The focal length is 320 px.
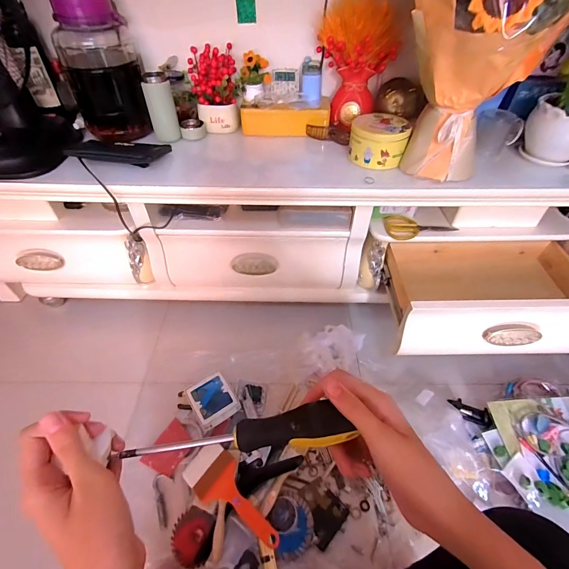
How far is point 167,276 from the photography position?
0.915m

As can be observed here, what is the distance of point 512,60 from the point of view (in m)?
0.513

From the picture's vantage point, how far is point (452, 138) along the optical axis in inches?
25.41

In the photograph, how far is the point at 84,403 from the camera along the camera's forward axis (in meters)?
0.858

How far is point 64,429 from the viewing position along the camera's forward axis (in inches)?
9.18

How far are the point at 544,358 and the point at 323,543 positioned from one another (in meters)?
0.786

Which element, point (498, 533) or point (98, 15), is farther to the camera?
point (98, 15)

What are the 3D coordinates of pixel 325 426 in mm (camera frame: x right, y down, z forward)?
(32, 112, 251)

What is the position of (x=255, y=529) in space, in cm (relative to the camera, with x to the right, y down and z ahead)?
(-5.4, 46.4, 60.4)

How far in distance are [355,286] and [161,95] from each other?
27.64 inches

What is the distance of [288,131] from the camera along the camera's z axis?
2.790 feet

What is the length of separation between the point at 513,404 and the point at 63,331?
4.198 ft

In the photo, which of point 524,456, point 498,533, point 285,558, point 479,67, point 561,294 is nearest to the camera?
point 498,533

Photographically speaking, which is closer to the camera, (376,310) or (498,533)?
(498,533)

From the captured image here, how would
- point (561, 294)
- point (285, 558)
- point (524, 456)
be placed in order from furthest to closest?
point (561, 294) > point (524, 456) > point (285, 558)

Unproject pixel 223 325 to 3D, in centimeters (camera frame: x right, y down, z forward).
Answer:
(-18.6, 12.6, 97.8)

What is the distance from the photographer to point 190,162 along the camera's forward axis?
934 mm

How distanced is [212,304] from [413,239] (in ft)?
2.012

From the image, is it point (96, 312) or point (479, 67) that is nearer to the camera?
point (479, 67)

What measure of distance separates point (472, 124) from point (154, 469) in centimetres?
99.7

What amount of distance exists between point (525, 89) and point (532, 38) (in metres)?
0.352

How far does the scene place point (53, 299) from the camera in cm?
101.9

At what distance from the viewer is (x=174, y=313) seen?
999mm
